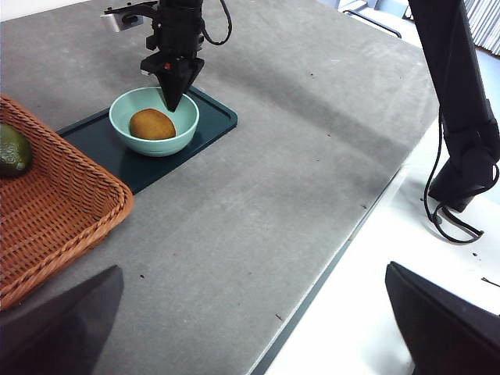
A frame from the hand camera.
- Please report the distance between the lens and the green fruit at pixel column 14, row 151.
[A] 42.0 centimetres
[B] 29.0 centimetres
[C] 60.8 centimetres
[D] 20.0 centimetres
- [A]
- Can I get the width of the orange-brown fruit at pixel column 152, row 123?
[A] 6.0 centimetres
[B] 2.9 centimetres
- [A]
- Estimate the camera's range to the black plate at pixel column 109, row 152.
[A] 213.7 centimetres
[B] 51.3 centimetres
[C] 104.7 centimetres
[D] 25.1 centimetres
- [B]
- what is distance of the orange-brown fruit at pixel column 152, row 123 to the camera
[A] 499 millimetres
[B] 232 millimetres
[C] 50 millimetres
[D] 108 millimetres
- [A]
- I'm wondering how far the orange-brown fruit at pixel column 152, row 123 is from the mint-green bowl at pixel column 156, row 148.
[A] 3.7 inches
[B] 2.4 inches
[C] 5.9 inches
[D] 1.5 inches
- [D]
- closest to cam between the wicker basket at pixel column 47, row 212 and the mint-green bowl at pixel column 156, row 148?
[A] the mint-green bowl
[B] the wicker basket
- [B]
